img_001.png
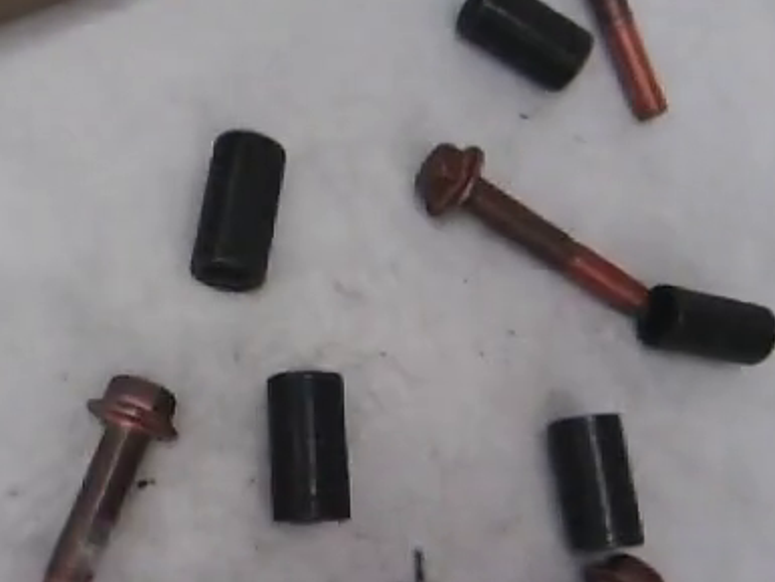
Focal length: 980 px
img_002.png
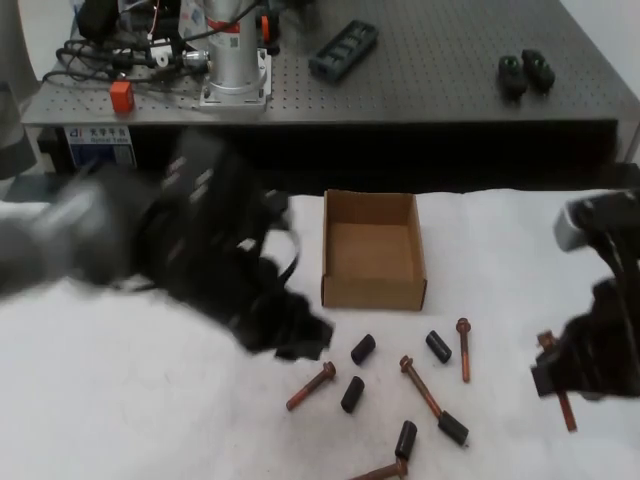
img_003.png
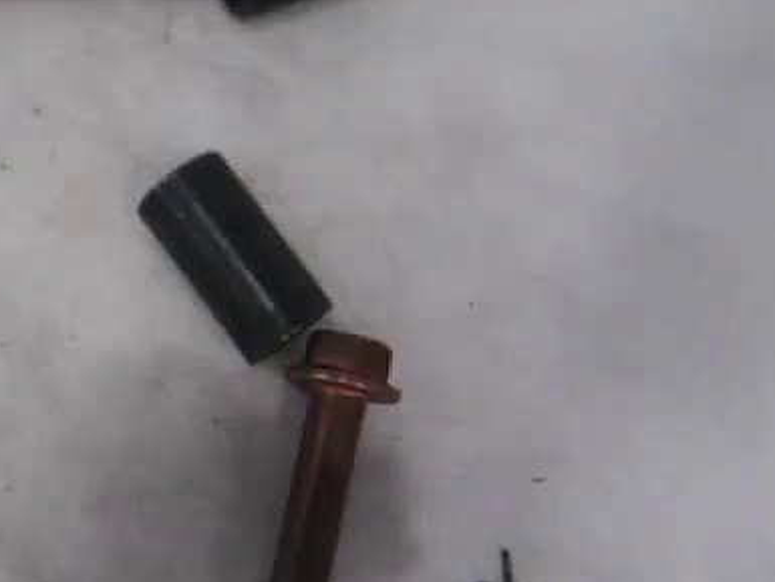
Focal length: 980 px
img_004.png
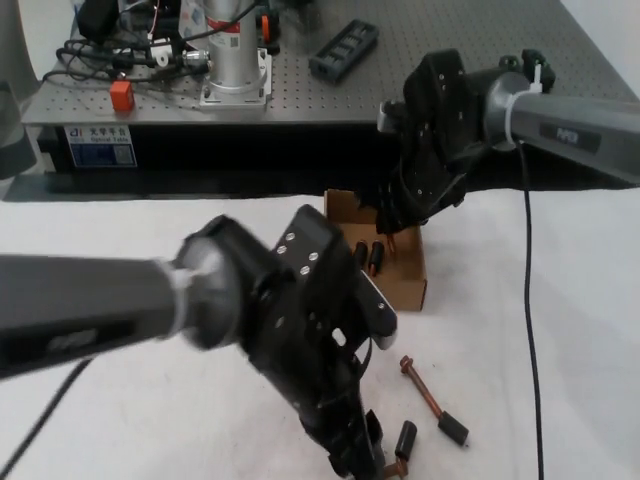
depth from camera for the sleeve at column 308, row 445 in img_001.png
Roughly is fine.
roughly 22 centimetres

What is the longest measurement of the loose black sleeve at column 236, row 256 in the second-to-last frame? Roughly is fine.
roughly 3 centimetres

